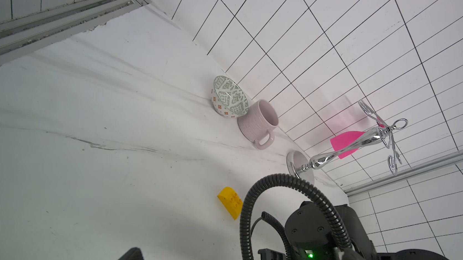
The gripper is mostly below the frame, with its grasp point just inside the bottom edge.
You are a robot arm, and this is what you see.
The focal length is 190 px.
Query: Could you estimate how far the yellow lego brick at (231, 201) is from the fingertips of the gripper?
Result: I'd put it at 12.0 in.
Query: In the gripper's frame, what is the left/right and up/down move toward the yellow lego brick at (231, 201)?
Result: You'd move 1.0 in to the left and 7.0 in down.
